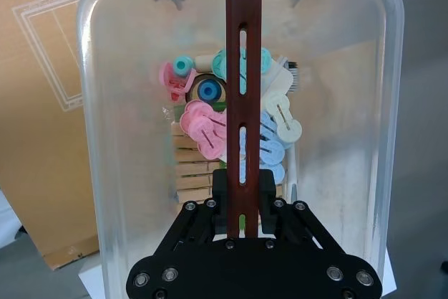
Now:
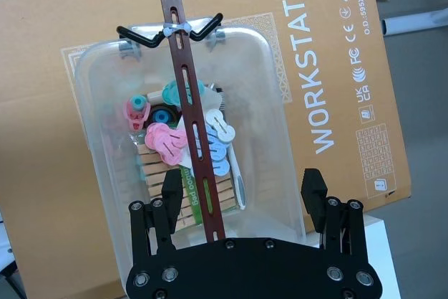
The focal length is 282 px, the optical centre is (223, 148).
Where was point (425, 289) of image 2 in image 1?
[419, 208]
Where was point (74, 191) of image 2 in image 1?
[57, 152]
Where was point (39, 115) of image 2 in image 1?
[6, 82]
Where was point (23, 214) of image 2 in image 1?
[16, 177]
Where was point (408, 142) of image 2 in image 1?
[406, 67]
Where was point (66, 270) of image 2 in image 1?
[67, 223]
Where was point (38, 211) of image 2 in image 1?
[28, 174]
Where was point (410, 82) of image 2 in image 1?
[410, 0]
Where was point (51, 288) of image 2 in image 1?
[57, 239]
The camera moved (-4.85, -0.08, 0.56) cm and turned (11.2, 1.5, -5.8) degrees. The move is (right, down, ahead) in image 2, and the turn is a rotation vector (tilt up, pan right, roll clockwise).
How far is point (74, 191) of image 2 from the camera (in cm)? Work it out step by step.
In image 1: (57, 152)
Lens distortion: small
Corrected for the turn = (57, 152) rotated by (-11.2, -1.5, 5.8) degrees = (42, 190)
Disparity in x = 42 - 74 = -32 px
Pixels from centre = 42 - 223 = -181 px
Depth = (focal length * move right - pixels from centre * move ahead) / disparity = (282 * (-4.85) - (-181) * 0.56) / (-32) = (-1367.7 - (-101.36)) / (-32) = -1266.34 / (-32) = 39.6 cm
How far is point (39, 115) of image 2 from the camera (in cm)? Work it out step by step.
In image 1: (6, 82)
Lens distortion: small
Corrected for the turn = (6, 82) rotated by (-11.2, -1.5, 5.8) degrees = (7, 116)
Disparity in x = 7 - 39 = -32 px
Pixels from centre = 7 - 223 = -216 px
Depth = (focal length * move right - pixels from centre * move ahead) / disparity = (282 * (-4.85) - (-216) * 0.56) / (-32) = (-1367.7 - (-120.96)) / (-32) = -1246.74 / (-32) = 39.0 cm
